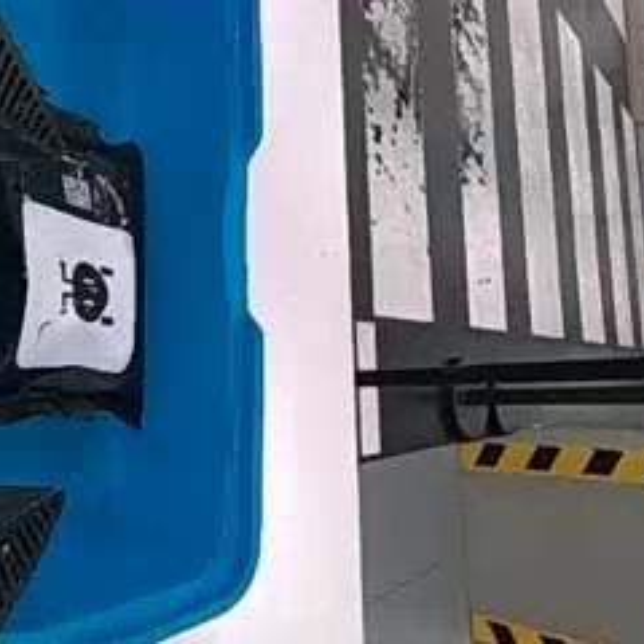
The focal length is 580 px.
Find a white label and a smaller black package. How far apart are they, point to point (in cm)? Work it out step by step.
White label: pixel (79, 331), depth: about 23.4 cm
Smaller black package: pixel (49, 363), depth: about 22.2 cm
Difference across the image: about 1.4 cm
Depth difference = 23.4 - 22.2 = 1.2 cm
Distance = sqrt(difference across the image^2 + depth difference^2) = sqrt(1.4^2 + 1.2^2) = 1.8 cm
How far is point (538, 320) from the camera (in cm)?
307.7
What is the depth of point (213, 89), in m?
0.275
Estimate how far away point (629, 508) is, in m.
1.871
